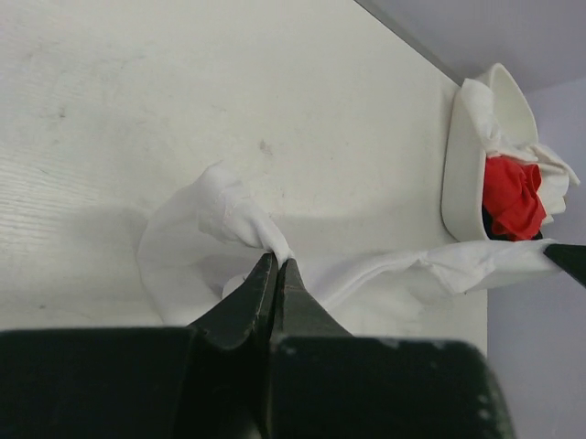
- pixel (511, 152) range from camera: 63 cm.
- pixel (291, 343) depth estimate: 3 cm.
- depth to pixel (124, 52): 31 cm.
